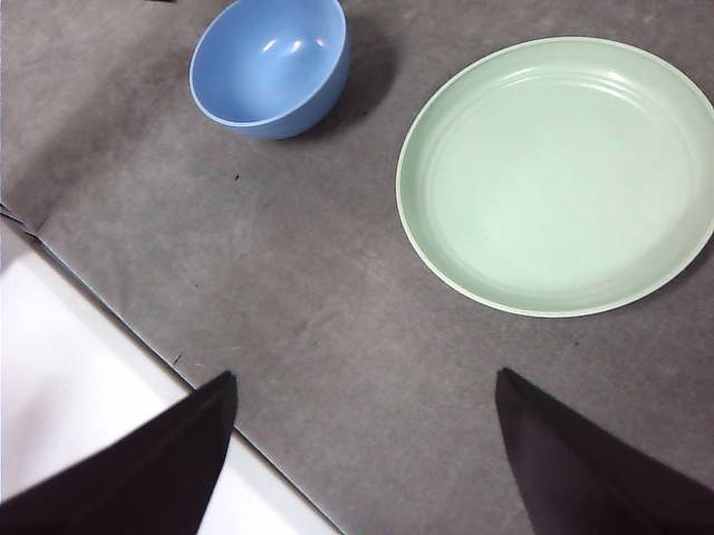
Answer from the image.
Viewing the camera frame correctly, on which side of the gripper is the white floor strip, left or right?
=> left
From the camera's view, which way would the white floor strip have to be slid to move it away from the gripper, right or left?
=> left
